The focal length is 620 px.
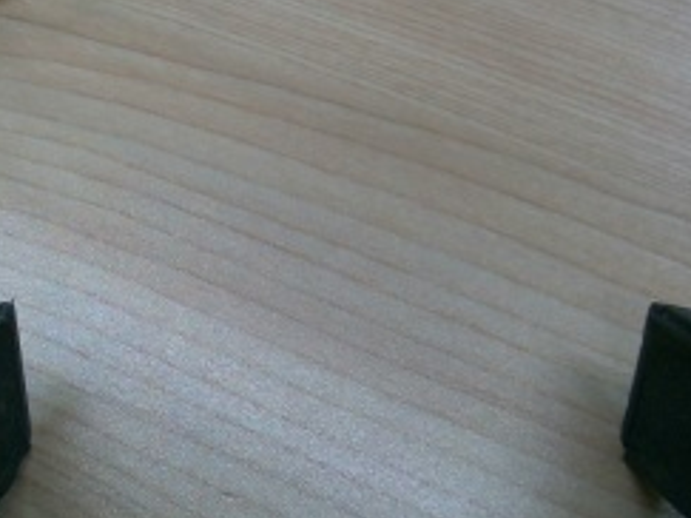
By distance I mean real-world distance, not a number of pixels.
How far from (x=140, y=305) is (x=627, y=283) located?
8.4cm

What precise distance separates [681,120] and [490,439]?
3.15 inches

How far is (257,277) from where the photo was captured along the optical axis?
0.350 ft

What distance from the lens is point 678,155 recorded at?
129 mm

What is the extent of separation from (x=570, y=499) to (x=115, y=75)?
0.115 metres

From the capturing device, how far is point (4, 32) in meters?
0.130

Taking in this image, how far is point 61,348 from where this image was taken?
97 mm

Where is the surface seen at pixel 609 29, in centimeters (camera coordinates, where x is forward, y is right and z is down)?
(14.6, 5.8, -5.0)

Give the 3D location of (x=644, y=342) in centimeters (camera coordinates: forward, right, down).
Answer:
(8.3, 3.8, 1.1)

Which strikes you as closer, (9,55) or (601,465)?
(601,465)

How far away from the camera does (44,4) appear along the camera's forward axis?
0.135m

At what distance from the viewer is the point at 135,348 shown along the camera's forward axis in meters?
0.098

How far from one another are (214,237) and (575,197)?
6.8 cm

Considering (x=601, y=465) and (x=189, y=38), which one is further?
(x=189, y=38)

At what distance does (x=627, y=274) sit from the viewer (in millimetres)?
114

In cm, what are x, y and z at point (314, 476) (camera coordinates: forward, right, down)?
(9.1, -0.5, 3.3)

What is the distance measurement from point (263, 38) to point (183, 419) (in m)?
0.085

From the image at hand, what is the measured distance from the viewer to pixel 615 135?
131 mm

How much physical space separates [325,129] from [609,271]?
5.8 centimetres

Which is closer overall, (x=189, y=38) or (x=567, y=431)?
(x=567, y=431)

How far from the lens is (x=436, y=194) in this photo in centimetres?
11.9
